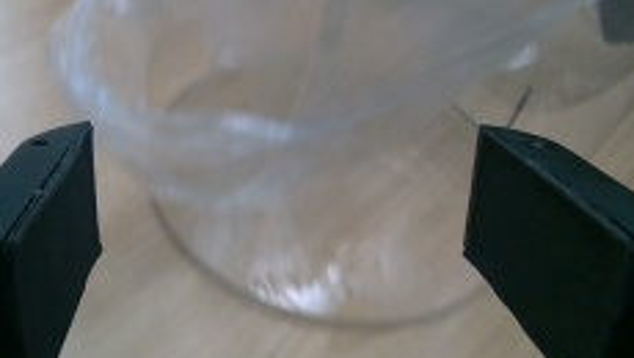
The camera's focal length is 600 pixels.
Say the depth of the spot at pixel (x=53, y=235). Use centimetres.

About 7.7 centimetres.

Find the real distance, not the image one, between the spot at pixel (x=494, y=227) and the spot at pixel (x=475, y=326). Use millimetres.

The distance is about 107 millimetres.

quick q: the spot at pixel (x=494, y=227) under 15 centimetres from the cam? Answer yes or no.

yes

